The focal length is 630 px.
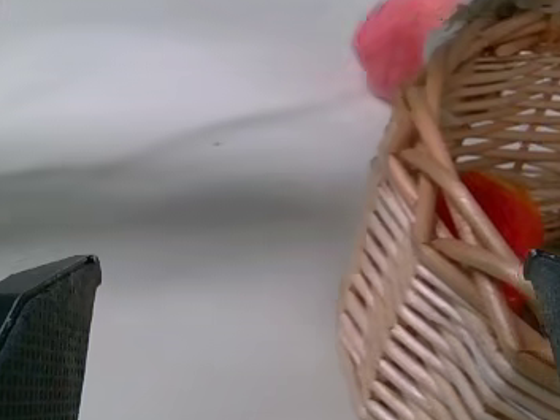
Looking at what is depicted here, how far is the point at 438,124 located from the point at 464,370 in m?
0.067

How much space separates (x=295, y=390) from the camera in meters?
0.219

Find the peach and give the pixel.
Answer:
[406,27]

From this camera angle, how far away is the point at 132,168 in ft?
0.988

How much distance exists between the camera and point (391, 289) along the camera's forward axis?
179mm

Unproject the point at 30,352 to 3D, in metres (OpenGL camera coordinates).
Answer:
(-0.029, -0.017, -0.070)

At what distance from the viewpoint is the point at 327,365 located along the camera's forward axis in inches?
8.99

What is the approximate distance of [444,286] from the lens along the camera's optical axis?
15.1 cm

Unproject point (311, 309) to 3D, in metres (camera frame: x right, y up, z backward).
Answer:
(0.012, -0.040, -0.245)

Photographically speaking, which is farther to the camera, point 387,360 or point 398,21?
point 398,21

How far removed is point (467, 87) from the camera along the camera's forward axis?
0.782 feet

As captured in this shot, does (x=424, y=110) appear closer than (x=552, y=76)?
Yes

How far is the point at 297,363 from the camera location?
227 mm

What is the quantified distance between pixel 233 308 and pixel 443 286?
0.354ft

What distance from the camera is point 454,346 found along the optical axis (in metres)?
0.157

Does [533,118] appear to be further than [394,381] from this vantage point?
Yes

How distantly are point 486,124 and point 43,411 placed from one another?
0.230 m

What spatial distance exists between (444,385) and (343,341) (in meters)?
0.060
